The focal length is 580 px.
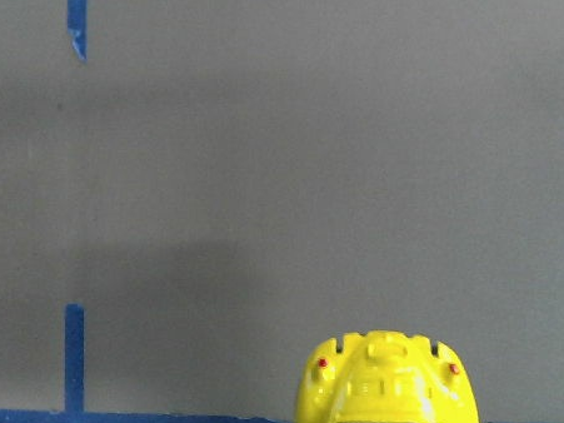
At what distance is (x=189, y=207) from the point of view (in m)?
0.29

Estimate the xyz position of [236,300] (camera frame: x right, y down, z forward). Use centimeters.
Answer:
(-2.2, 4.4, 28.3)

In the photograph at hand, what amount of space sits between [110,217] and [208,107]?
7.3 cm

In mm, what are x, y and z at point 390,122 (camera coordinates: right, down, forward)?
(53, -43, 279)

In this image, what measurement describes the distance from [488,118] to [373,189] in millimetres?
65

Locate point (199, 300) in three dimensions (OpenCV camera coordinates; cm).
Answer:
(-4.0, 4.4, 28.6)

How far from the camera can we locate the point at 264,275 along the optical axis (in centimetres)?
28.2

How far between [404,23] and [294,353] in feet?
0.55

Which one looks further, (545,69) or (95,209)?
(95,209)

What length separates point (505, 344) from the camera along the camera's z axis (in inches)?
10.38

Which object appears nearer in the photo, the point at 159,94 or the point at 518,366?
the point at 518,366

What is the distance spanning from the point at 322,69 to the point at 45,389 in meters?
0.21

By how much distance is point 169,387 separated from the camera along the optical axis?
28.5 cm

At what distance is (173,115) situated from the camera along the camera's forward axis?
294 millimetres

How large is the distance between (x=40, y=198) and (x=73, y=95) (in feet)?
0.18

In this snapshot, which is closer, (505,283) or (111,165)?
(505,283)

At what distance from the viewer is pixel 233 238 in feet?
0.94

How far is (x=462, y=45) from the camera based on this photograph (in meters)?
0.28

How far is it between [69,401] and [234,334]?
0.09 meters

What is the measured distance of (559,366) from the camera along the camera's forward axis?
259mm

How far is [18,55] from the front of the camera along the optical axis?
30.7cm
